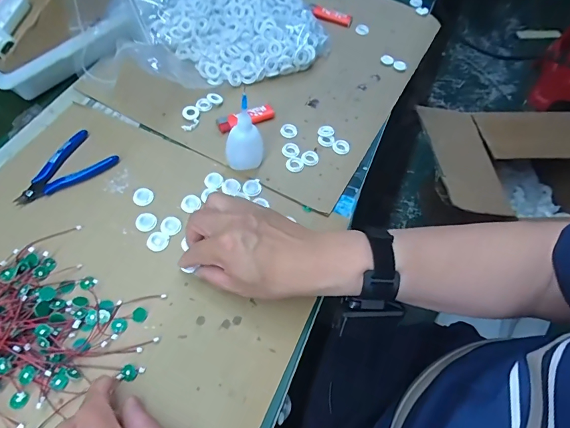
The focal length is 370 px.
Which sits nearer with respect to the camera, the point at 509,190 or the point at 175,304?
the point at 175,304

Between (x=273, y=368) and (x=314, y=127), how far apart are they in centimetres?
32.4

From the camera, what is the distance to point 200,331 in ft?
1.245

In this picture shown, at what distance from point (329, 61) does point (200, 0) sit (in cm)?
23.1

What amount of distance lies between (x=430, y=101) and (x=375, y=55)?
1.139 metres

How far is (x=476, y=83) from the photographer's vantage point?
5.699 ft

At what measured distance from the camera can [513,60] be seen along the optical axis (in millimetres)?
1865

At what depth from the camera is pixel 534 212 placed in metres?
1.124

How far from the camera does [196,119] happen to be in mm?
515

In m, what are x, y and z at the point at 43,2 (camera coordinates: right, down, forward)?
(-0.301, -0.264, 0.463)

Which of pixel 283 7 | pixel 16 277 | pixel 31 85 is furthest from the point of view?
pixel 283 7

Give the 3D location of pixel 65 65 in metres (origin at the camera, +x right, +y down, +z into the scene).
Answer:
(-0.308, -0.209, 0.522)

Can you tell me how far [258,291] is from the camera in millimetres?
347

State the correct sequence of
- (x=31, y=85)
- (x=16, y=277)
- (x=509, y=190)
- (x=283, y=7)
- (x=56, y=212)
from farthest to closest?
(x=509, y=190) > (x=283, y=7) > (x=31, y=85) > (x=56, y=212) > (x=16, y=277)

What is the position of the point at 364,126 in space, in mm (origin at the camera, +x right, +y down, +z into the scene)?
(116, -128, 543)

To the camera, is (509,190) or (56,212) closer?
(56,212)

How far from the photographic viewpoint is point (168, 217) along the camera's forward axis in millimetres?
434

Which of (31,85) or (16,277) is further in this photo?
(31,85)

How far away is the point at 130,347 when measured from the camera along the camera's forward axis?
14.35 inches

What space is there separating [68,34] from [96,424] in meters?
0.480

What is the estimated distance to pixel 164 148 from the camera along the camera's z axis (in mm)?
491

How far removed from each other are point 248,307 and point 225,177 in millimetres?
170

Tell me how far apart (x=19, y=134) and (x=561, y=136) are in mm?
1183
